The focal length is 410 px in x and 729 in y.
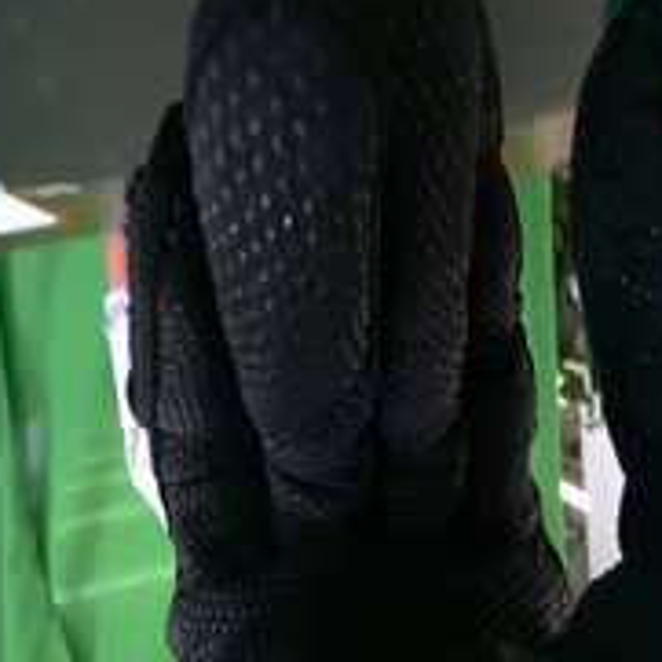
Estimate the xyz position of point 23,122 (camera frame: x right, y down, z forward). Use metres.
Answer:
(-0.156, -0.060, 0.220)

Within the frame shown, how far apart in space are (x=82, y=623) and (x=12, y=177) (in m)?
1.300

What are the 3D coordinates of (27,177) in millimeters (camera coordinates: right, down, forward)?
(-192, -55, 275)

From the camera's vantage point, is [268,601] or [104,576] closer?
[268,601]

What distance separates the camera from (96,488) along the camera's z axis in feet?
4.235

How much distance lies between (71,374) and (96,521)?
10.12 inches

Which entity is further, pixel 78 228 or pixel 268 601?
pixel 78 228

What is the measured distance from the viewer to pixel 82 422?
127.7 cm

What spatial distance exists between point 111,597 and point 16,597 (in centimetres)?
24.0

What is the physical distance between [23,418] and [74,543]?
25.0 centimetres

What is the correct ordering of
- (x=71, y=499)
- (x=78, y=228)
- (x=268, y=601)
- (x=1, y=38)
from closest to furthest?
(x=268, y=601) < (x=1, y=38) < (x=78, y=228) < (x=71, y=499)

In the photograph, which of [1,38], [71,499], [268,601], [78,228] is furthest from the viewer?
[71,499]

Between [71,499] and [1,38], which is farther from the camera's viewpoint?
[71,499]

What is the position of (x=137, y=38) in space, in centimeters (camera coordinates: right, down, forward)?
(-8.1, -6.9, 17.6)

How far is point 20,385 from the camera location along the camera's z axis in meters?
1.259

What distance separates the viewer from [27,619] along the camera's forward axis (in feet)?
4.177

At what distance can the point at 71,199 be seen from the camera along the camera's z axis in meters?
0.318

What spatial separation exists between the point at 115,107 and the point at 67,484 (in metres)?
1.294

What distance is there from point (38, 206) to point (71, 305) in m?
1.078

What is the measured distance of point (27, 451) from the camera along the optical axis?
1.267 meters

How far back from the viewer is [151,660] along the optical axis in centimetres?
132.7

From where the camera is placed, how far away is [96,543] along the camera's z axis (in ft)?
4.266

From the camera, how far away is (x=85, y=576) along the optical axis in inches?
51.32
